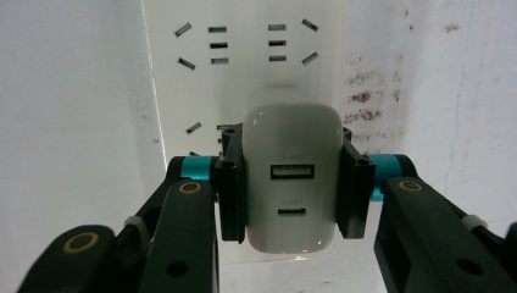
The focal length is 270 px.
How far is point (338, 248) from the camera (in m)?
0.177
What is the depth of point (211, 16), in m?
0.110
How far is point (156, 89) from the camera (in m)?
0.117
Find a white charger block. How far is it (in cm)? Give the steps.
Location: (293, 131)
Opposite edges: (246, 170), (338, 170)
Apparent span = 338 - 246 = 92 px
Physical span ≈ 3.1 cm
Depth = focal length * physical span / apparent span = 270 * 3.1 / 92 = 9.1 cm
